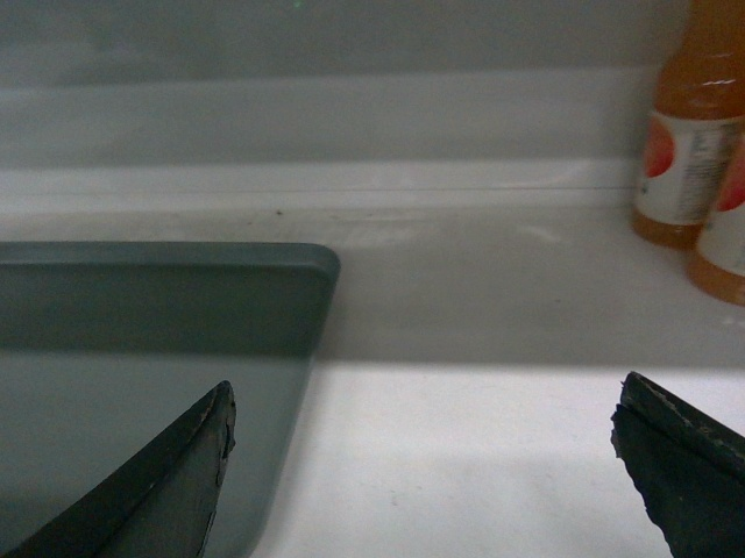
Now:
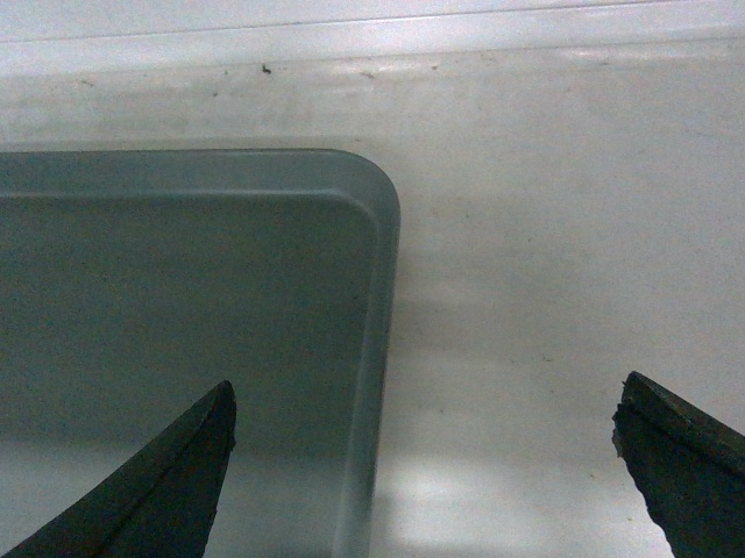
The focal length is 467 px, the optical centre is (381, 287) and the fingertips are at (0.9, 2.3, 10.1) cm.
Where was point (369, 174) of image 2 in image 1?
[328, 254]
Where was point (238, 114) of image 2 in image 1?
[261, 233]
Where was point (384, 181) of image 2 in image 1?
[335, 257]
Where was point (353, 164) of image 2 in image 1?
[321, 251]
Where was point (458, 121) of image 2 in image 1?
[378, 239]
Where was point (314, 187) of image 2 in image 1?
[300, 261]
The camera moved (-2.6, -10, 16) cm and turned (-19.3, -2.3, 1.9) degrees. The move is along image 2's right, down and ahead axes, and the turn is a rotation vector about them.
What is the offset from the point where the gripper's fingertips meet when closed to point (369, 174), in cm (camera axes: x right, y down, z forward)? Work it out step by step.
In image 1: (328, 254)
Lens distortion: small
Without the rotation = (328, 254) rotated by (19.3, 2.3, -1.9) degrees = (339, 88)
Parallax in y = 88 − 174 = -86 px
Pixels from centre = 88 − 287 = -199 px
Depth = (focal length × move down − pixels from centre × move ahead) ÷ parallax = (467 × (-10) − (-199) × 16) ÷ (-86) = (-4670 − (-3184)) ÷ (-86) = -1486 ÷ (-86) = 17.3 cm
Right of the camera = (x − centre x) × depth ÷ focal length = (369 − 381) × 17.3 ÷ 467 = -0.4 cm
Down from the camera = (y − centre y) × depth ÷ focal length = (174 − 287) × 17.3 ÷ 467 = -4.2 cm
Offset = (right, down, depth) − fingertips = (-0.4, -4.2, 17.3) − (0.9, 2.3, 10.1) = (-1.3, -6.5, 7.2) cm
Between the fingers? no
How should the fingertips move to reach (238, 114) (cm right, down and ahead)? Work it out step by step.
In image 1: (261, 233)
Lens distortion: small
Without the rotation = (261, 233) rotated by (19.3, 2.3, -1.9) degrees = (265, 66)
Parallax in y = 66 − 114 = -48 px
Pixels from centre = 66 − 287 = -221 px
Depth = (focal length × move down − pixels from centre × move ahead) ÷ parallax = (467 × (-10) − (-221) × 16) ÷ (-48) = (-4670 − (-3536)) ÷ (-48) = -1134 ÷ (-48) = 23.6 cm
Right of the camera = (x − centre x) × depth ÷ focal length = (238 − 381) × 23.6 ÷ 467 = -7.2 cm
Down from the camera = (y − centre y) × depth ÷ focal length = (114 − 287) × 23.6 ÷ 467 = -8.7 cm
Offset = (right, down, depth) − fingertips = (-7.2, -8.7, 23.6) − (0.9, 2.3, 10.1) = (-8.1, -11.0, 13.5) cm
Between the fingers? no
